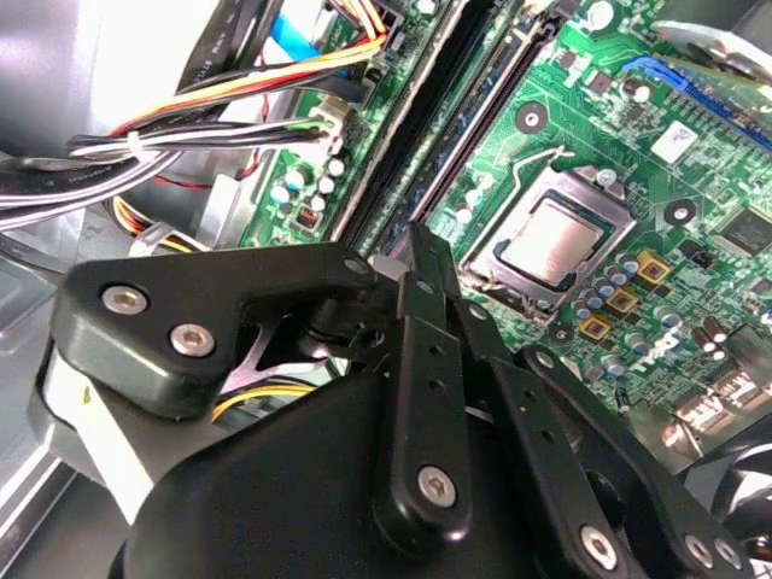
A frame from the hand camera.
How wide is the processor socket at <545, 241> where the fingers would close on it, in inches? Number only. 2.6
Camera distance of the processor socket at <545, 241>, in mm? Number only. 202
